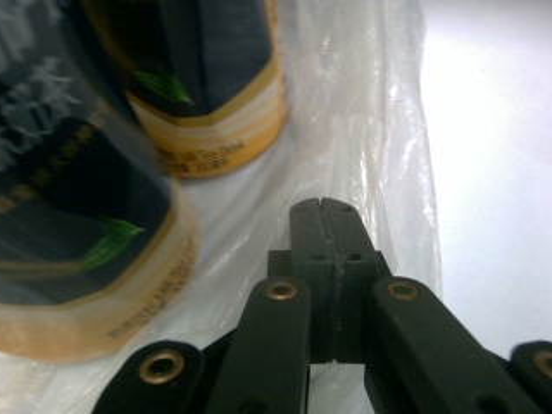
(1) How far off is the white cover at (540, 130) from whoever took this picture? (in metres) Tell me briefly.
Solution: Somewhere near 0.137 meters.
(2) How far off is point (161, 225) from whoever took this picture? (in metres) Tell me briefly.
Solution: Somewhere near 0.084 meters.
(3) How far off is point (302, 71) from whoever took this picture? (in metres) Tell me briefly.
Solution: Somewhere near 0.141 meters.
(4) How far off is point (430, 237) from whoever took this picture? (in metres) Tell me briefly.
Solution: Somewhere near 0.111 meters.
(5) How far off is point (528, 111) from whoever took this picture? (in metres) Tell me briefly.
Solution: Somewhere near 0.142 meters.
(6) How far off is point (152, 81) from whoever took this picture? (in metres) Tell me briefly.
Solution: Somewhere near 0.093 meters.
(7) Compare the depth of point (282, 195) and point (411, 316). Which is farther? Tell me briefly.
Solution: Farther: point (282, 195)
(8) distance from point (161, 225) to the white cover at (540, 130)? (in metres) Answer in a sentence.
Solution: It's about 0.140 meters.
